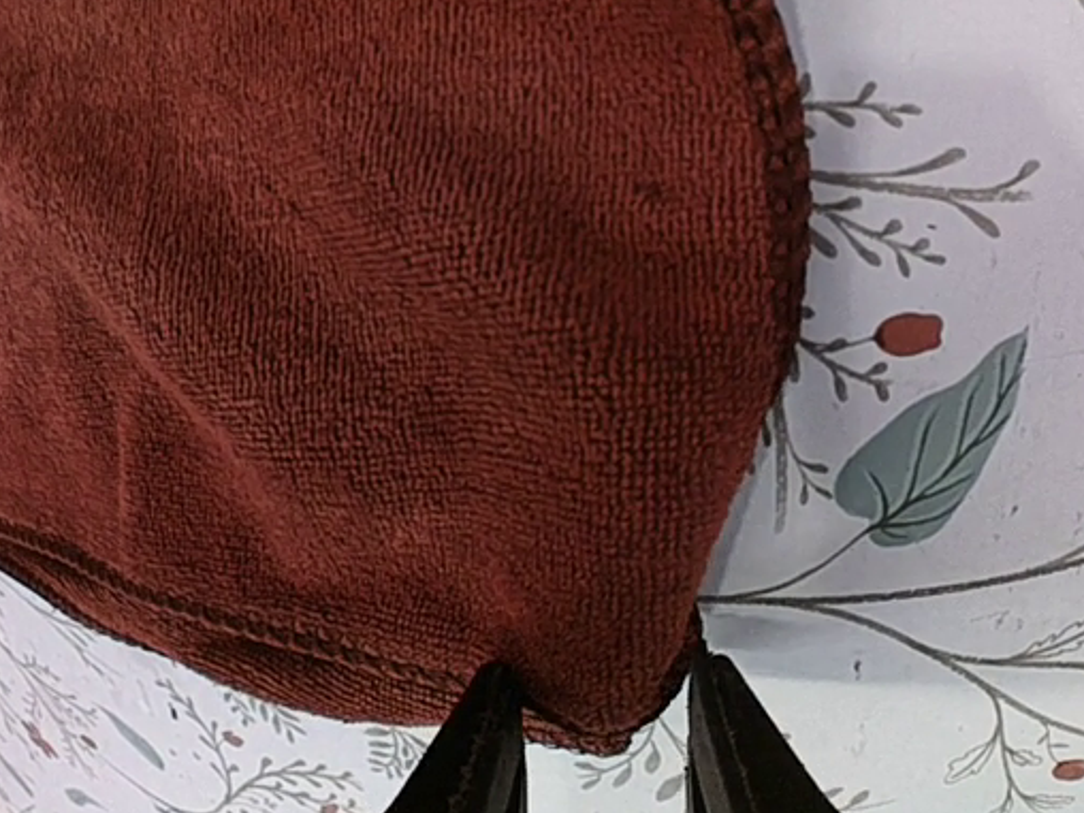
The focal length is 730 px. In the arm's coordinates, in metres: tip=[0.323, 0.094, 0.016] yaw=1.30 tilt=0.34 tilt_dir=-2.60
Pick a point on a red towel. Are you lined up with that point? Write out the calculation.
Red towel: at (361, 182)
Where the gripper would land: (605, 686)
Offset right in the image: about -0.033 m
Offset up in the image: about 0.070 m
Image right, in the arm's axes = (cos(yaw), sin(yaw)) = (cos(1.30), sin(1.30)) = (0.267, 0.964)
Image up, in the arm's axes = (-sin(yaw), cos(yaw)) = (-0.964, 0.267)
Move = offset right * image right + offset up * image up = -0.033 * (0.267, 0.964) + 0.070 * (-0.964, 0.267) = (-0.076, -0.013) m
Goal = tip + move = (0.323, 0.094) + (-0.076, -0.013) = (0.247, 0.081) m
Distance to move = sqrt((-0.076)^2 + (-0.013)^2) = 0.077 m
Lined up (within 0.02 m)? 0.077 >= 0.02, so no
